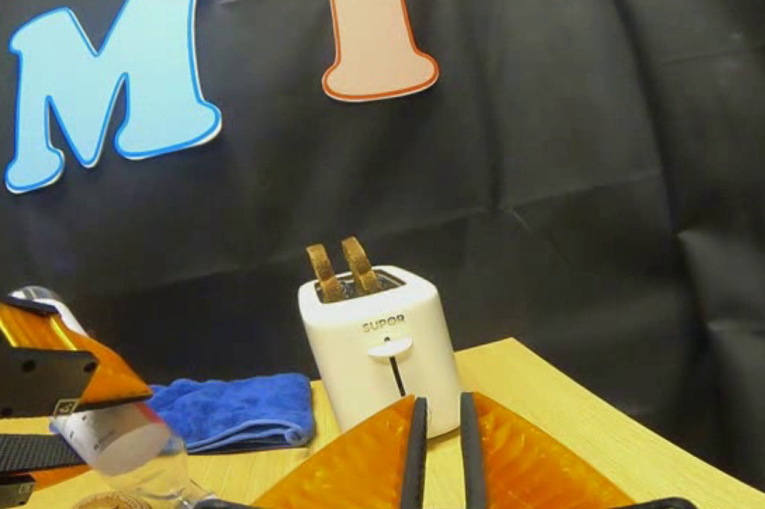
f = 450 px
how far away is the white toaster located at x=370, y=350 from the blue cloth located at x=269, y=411 17.6 centimeters
